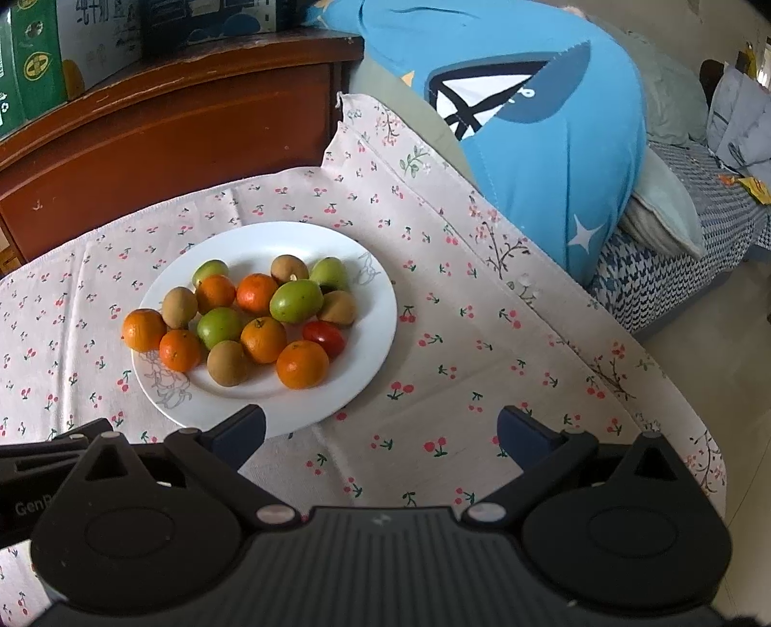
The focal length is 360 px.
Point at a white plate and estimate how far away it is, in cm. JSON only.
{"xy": [193, 401], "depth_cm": 20.5}
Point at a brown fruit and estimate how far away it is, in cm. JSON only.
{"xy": [338, 310], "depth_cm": 24.3}
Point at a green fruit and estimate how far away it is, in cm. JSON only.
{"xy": [295, 301], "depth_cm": 22.5}
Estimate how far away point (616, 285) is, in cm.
26.5
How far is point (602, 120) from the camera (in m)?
0.141
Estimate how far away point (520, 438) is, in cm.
10.5
